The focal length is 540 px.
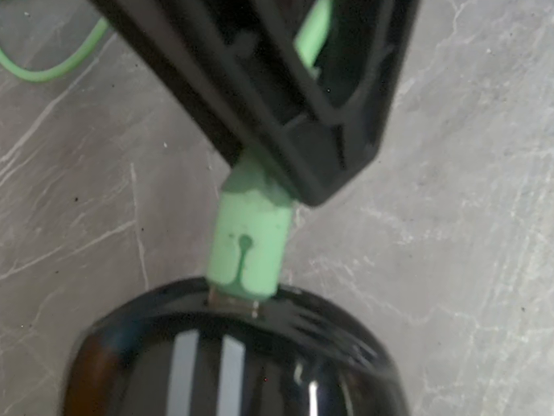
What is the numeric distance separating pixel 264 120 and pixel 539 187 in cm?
14.2

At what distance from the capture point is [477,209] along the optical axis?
18.0 centimetres

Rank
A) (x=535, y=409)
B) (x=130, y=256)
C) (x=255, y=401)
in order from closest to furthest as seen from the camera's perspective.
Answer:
(x=255, y=401)
(x=535, y=409)
(x=130, y=256)

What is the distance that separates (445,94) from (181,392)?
0.473 ft

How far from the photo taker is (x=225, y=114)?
6.1cm

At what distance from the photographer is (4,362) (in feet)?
0.69

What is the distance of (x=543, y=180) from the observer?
17.7 cm

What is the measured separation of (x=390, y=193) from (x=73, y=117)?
12.6 centimetres

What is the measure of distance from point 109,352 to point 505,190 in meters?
0.14

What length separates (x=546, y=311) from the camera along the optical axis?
0.17 metres

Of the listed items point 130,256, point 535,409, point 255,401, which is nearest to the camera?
point 255,401

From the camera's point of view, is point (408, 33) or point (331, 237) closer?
point (408, 33)

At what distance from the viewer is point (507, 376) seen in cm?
17.6

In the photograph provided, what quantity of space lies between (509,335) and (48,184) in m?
0.17

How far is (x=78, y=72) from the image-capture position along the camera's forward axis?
21.1cm

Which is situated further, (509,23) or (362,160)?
(509,23)

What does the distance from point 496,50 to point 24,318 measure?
19.7 centimetres

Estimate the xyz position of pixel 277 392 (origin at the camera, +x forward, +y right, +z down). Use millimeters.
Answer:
(69, 0, 22)

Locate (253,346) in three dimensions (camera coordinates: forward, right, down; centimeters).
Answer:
(7.0, -0.3, 1.7)

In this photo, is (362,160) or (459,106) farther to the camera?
(459,106)

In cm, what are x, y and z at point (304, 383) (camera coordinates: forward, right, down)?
(6.9, 0.3, 2.1)

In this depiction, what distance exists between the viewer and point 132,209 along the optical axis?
204mm

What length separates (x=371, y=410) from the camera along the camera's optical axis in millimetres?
72
